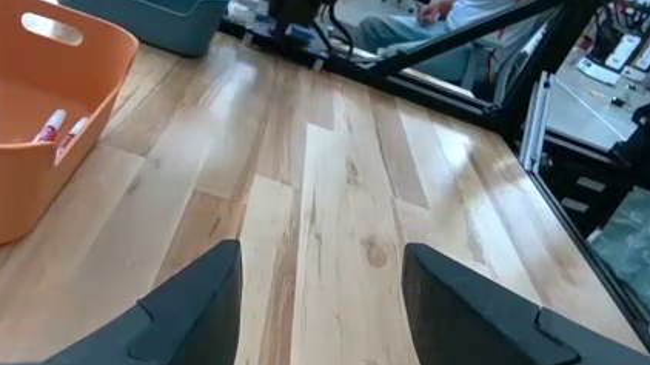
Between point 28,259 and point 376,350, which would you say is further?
point 376,350

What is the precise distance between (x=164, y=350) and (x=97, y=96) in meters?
0.38

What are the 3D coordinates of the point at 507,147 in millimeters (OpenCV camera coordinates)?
(269, -53, 764)

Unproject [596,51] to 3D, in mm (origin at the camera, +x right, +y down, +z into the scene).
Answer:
(1782, -863, 3411)

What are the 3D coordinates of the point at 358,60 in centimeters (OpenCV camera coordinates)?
(4.8, -18.2, 75.2)

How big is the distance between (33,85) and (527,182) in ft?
1.90

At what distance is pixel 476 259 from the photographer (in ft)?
1.51

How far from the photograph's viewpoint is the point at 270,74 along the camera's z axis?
647mm

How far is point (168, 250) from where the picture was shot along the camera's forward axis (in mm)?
318

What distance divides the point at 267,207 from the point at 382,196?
0.446ft

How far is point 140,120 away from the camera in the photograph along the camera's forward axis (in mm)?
433

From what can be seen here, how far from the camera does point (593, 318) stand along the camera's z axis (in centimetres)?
45.3

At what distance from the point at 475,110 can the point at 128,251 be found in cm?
62.1

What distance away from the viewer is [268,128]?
51.7 cm

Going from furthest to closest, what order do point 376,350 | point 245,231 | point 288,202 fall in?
point 288,202 > point 245,231 > point 376,350

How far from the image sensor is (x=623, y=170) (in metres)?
0.85

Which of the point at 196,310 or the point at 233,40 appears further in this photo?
the point at 233,40

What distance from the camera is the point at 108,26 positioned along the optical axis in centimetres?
37.4

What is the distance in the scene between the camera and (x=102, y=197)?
33.3cm

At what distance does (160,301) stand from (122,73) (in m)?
0.34

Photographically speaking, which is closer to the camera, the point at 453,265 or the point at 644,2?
the point at 453,265

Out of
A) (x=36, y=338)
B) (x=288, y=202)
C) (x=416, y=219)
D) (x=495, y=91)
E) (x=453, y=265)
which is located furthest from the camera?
(x=495, y=91)

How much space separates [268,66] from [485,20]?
1.065 feet
